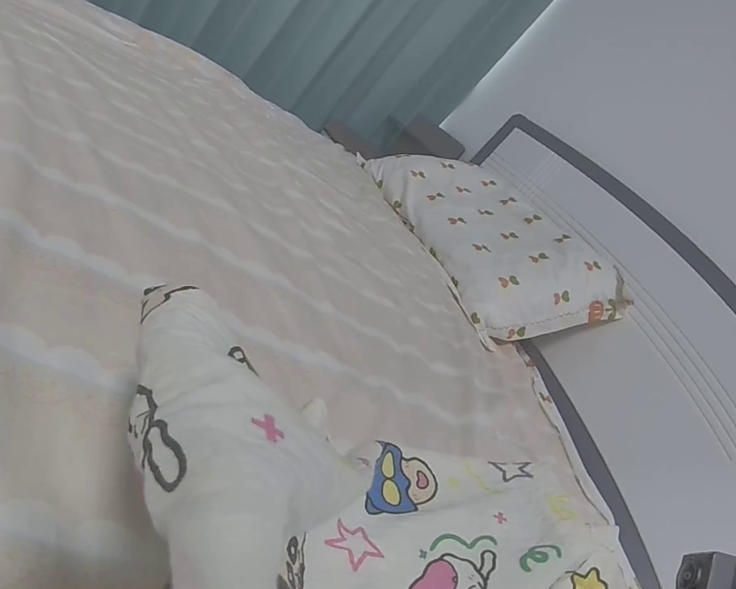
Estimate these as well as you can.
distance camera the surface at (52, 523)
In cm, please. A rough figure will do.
Roughly 10 cm.

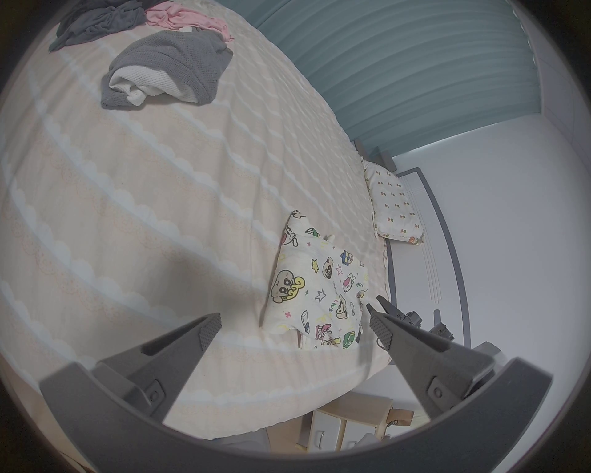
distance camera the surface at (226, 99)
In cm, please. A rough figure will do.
Roughly 23 cm.

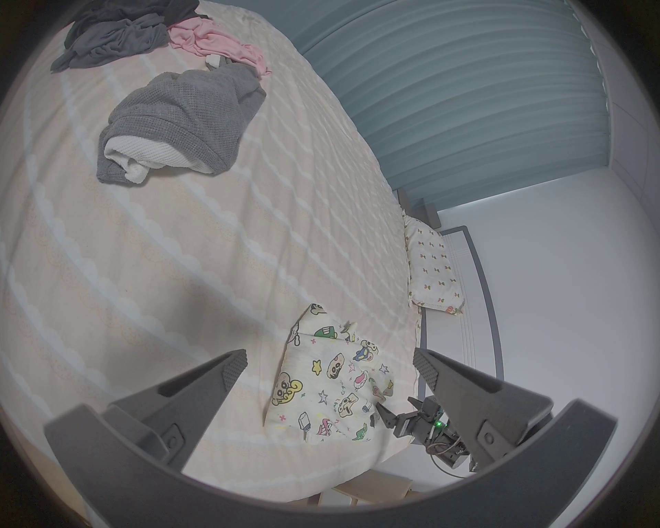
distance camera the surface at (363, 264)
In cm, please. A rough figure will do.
Roughly 50 cm.

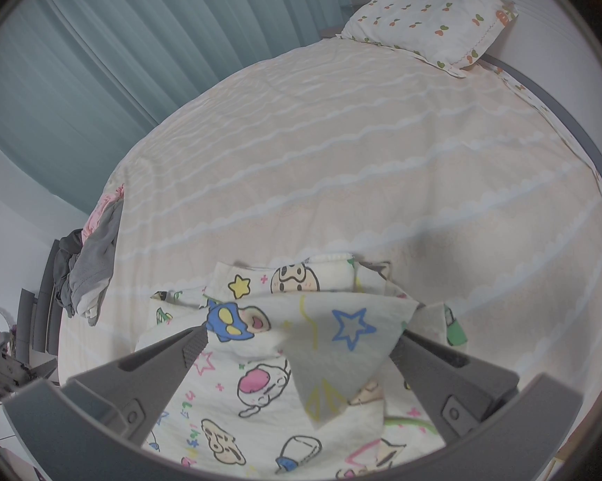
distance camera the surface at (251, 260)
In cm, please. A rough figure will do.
Roughly 19 cm.

